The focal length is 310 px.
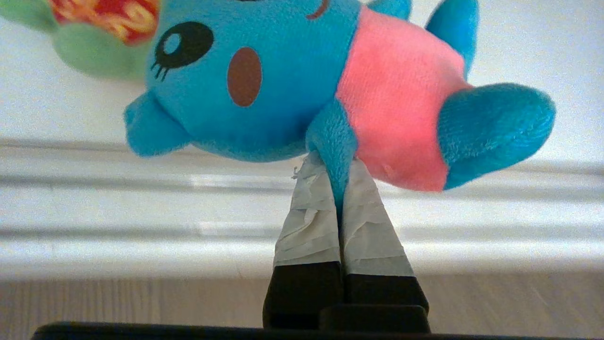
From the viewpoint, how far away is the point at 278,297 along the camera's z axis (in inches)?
2.87

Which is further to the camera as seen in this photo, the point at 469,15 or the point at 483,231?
the point at 483,231

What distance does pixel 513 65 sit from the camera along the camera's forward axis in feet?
1.19

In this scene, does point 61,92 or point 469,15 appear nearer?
point 469,15

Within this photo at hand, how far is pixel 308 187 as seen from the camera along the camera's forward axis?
0.347 ft

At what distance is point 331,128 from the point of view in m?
0.11

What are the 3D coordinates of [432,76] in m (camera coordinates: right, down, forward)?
(0.050, -0.036, 0.116)

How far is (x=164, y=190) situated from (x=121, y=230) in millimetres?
49

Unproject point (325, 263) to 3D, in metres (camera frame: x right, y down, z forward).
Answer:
(0.007, 0.024, 0.080)

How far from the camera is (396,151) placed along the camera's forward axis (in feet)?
0.38

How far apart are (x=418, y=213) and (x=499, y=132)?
234 millimetres

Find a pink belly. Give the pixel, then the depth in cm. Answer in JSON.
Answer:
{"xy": [399, 101], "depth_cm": 11.4}

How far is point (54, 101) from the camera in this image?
0.899 ft

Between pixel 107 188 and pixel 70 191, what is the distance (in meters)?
0.03

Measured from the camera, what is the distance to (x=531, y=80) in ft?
1.19

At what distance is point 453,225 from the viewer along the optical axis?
0.32 meters

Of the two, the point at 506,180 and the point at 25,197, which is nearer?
the point at 25,197
